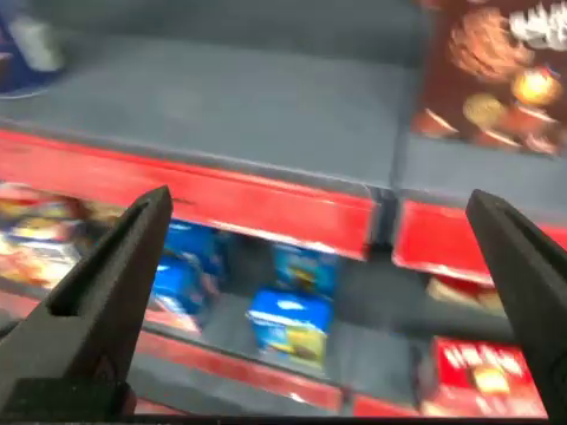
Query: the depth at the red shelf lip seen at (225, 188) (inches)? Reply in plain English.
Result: It's about 10.1 inches away.
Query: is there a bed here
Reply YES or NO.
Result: NO
